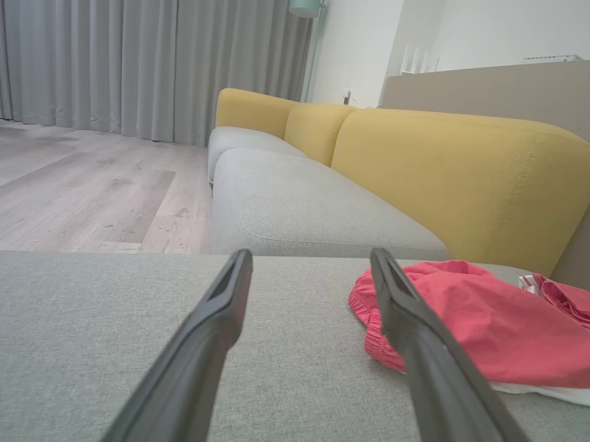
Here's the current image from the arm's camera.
how far away is the spot at [481, 345] from the spot at [153, 112]
Answer in centimetres. A rough figure will do.
359 cm.
Is the distance from the camera to the spot at [121, 86] smaller than the distance from the camera to the spot at [110, 348]?
No.
Work out which of the spot at [150, 86] and the spot at [481, 345] is closer to the camera.
The spot at [481, 345].
